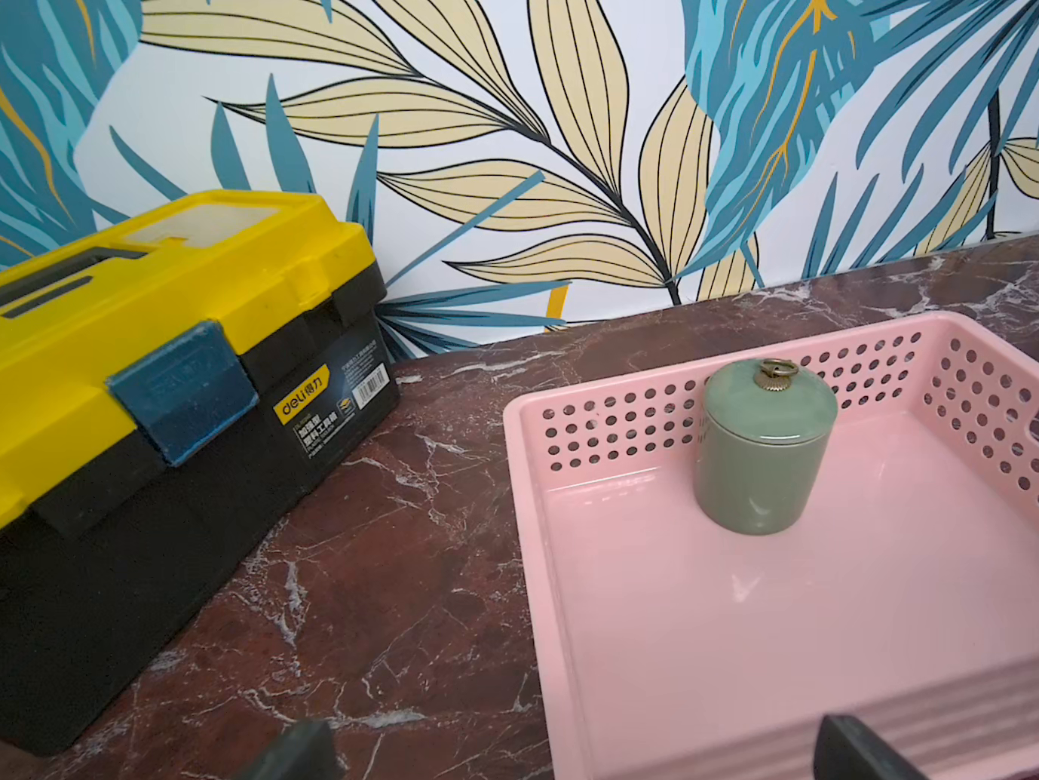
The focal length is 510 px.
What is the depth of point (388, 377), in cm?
46.9
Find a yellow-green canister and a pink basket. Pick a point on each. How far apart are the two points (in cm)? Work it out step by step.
Yellow-green canister: at (767, 419), depth: about 29.9 cm
Pink basket: at (1023, 592), depth: about 30.3 cm
Offset across the image: about 18.3 cm
Depth offset = 30.3 - 29.9 = 0.4 cm
Distance = sqrt(offset across the image^2 + depth offset^2) = sqrt(18.3^2 + 0.4^2) = 18.3 cm
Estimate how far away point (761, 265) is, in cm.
62.2
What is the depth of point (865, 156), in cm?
57.3
